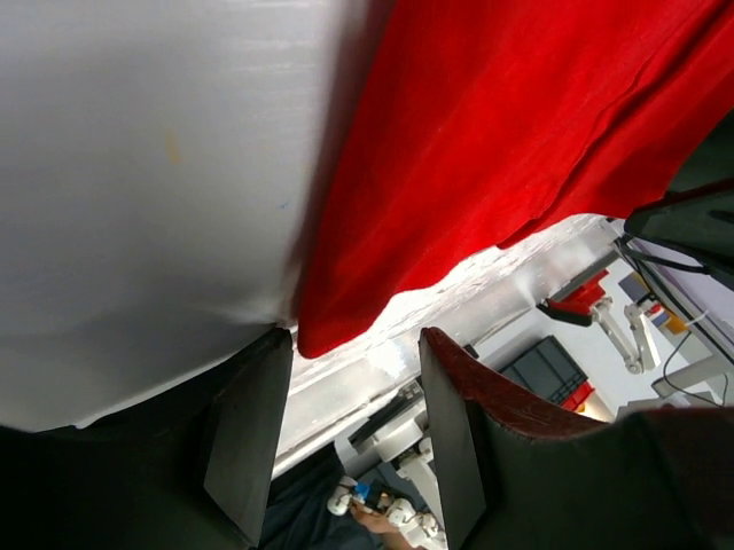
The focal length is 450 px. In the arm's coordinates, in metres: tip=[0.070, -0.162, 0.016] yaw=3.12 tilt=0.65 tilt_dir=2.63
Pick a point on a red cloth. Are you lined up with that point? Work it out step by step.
Red cloth: pixel (510, 117)
Where the gripper would land, going straight down: (352, 329)
Gap right in the picture ≈ 0.049 m
Gap up in the picture ≈ 0.065 m
Picture right, in the arm's axes = (cos(yaw), sin(yaw)) = (cos(3.12), sin(3.12)) = (-1.000, 0.022)
Picture up, in the arm's axes = (-sin(yaw), cos(yaw)) = (-0.022, -1.000)
Move = gap right * picture right + gap up * picture up = 0.049 * (-1.000, 0.022) + 0.065 * (-0.022, -1.000) = (-0.050, -0.064) m
Goal = tip + move = (0.070, -0.162) + (-0.050, -0.064) = (0.020, -0.226) m
Length of the move = sqrt((-0.050)^2 + (-0.064)^2) = 0.081 m
Lined up (within 0.02 m)? 0.081 >= 0.02, so no
